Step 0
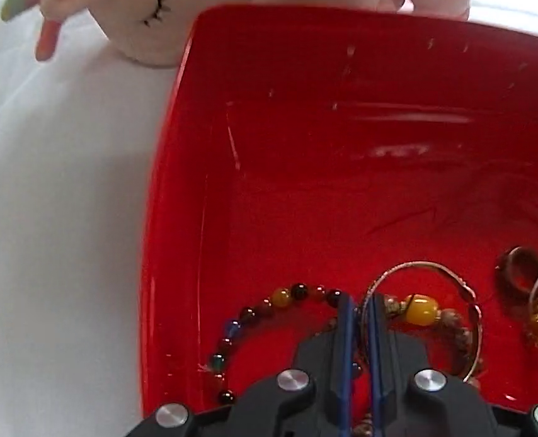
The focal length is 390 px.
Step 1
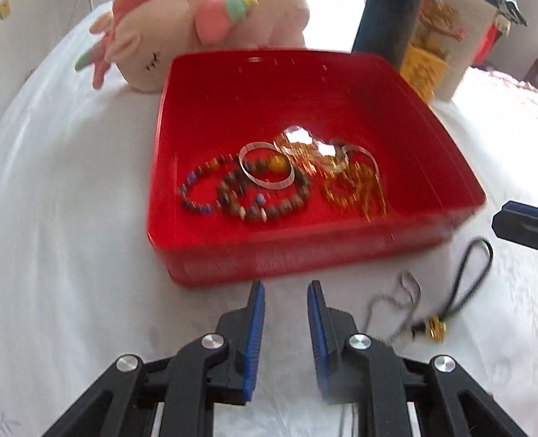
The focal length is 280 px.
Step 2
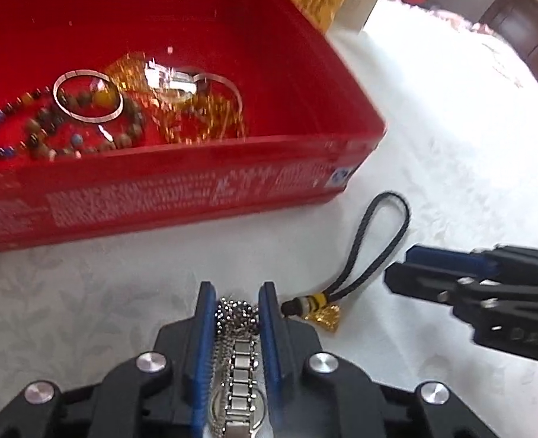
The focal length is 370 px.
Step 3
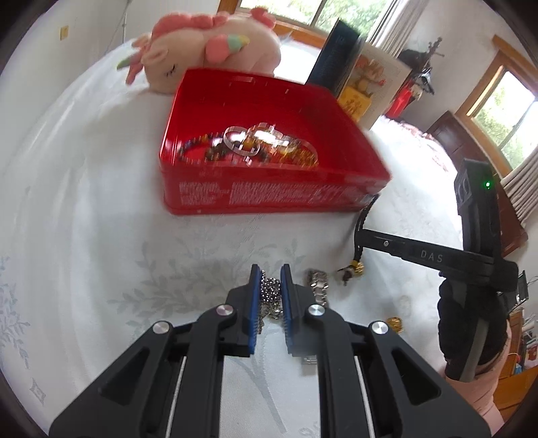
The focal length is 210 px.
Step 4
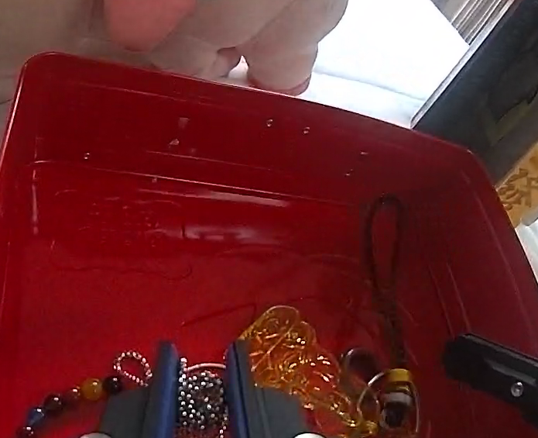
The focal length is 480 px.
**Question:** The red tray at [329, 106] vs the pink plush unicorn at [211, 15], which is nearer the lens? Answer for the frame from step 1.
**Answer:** The pink plush unicorn.

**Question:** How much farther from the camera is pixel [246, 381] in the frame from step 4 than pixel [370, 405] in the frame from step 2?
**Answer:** 3.4 centimeters.

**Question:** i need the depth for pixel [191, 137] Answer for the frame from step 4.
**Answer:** 22.1 centimeters.

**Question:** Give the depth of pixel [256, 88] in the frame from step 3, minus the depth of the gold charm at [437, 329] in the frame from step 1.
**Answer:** 11.4 centimeters.

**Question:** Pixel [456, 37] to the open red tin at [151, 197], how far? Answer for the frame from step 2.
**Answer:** 221.2 centimeters.

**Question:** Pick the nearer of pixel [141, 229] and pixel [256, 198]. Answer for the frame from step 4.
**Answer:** Pixel [141, 229].

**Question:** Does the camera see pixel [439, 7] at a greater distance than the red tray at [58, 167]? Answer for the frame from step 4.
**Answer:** Yep.

